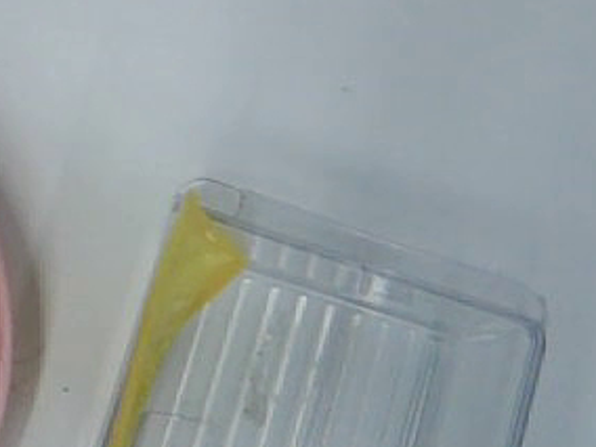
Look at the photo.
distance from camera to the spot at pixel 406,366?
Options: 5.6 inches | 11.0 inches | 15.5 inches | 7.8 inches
15.5 inches
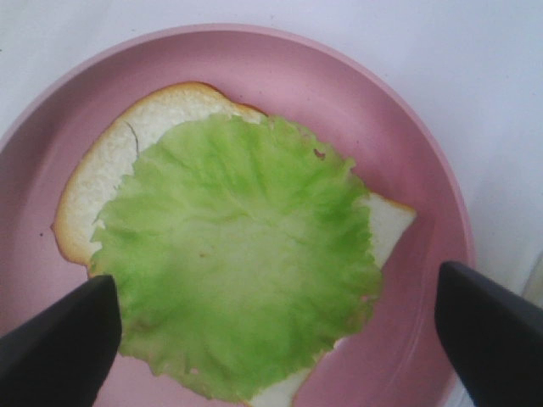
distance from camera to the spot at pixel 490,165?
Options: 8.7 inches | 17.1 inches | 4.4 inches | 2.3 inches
8.7 inches
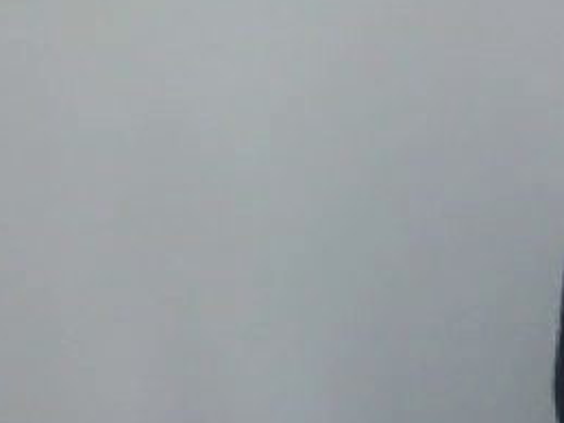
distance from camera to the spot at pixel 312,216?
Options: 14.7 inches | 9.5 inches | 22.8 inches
14.7 inches
